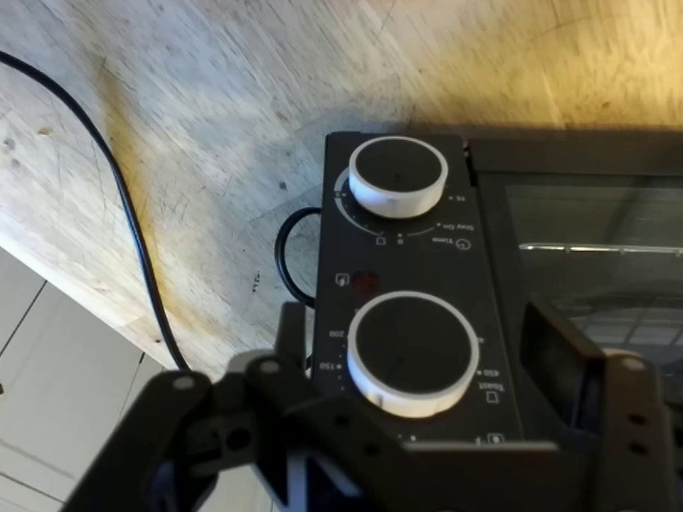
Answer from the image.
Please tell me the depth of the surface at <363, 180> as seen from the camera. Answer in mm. 219
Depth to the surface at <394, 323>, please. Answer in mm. 175
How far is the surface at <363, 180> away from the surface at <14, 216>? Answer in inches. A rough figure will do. 10
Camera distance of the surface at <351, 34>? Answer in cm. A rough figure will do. 26
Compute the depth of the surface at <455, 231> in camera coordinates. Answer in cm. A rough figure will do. 22
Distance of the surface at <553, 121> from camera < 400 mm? Yes
